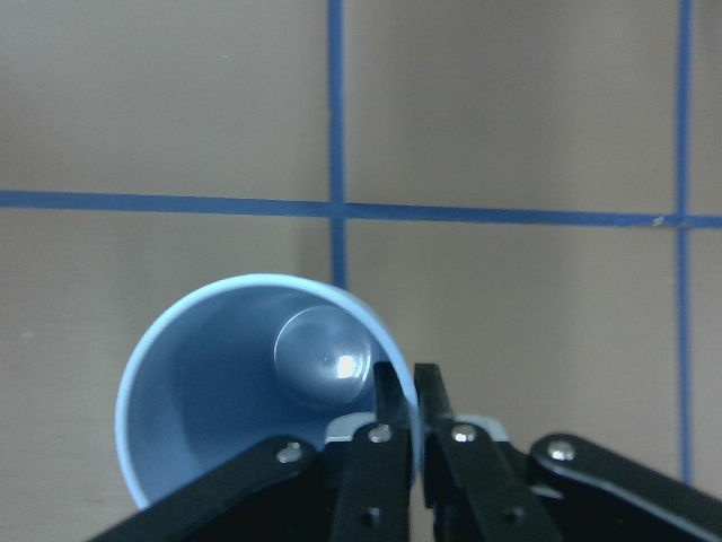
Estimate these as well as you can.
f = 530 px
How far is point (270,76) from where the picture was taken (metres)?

0.318m

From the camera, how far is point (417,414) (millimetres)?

136mm

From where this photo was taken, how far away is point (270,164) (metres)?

0.319m

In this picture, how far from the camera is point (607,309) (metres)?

0.358m

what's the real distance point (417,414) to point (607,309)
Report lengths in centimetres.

26.7cm

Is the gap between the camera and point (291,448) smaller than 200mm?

Yes

